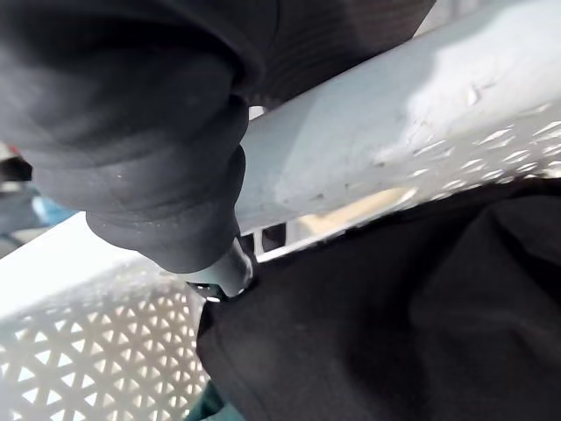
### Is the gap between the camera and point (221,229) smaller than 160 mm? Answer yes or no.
yes

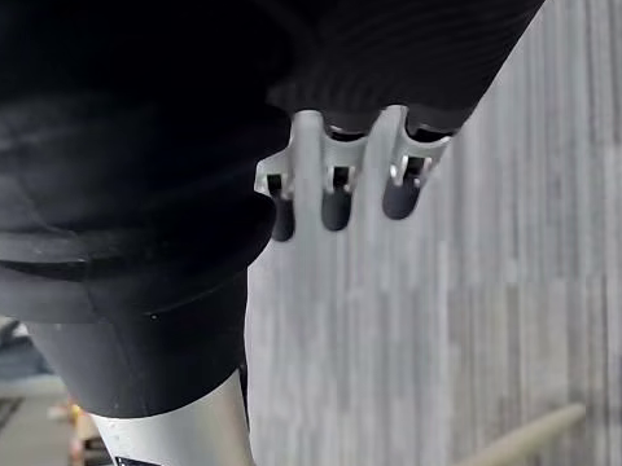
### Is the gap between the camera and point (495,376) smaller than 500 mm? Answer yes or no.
no

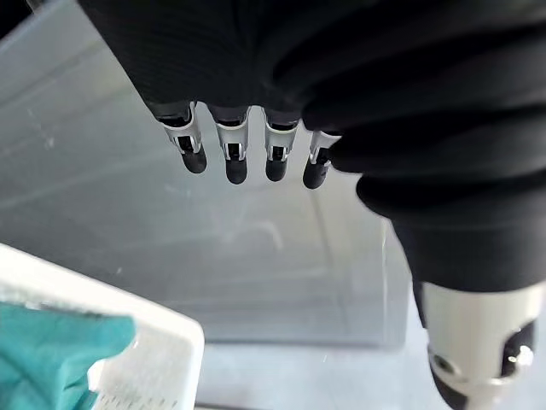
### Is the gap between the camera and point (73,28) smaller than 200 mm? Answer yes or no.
yes

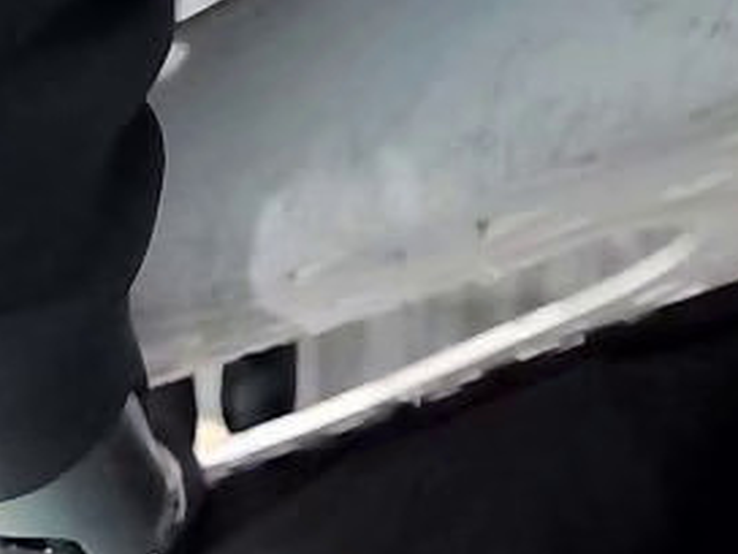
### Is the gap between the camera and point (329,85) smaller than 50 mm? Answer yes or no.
no

